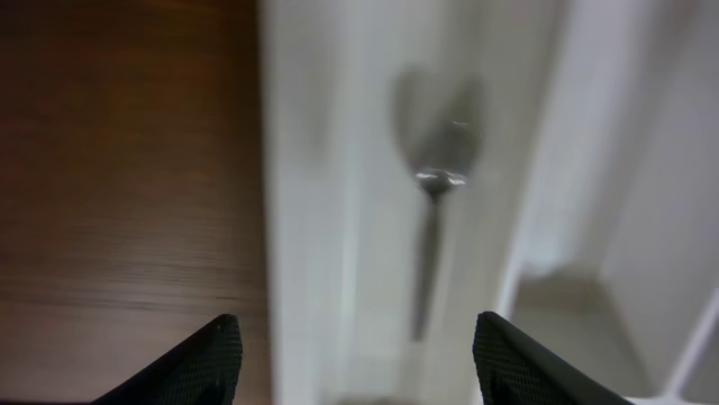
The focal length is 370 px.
Question: How far ahead, along the approach direction, is the spoon from the gripper fingers?
Answer: 3.8 inches

Question: In the image from the wrist camera, what shift lines the gripper up on the spoon?
Answer: 1.7 inches to the right, 0.7 inches up

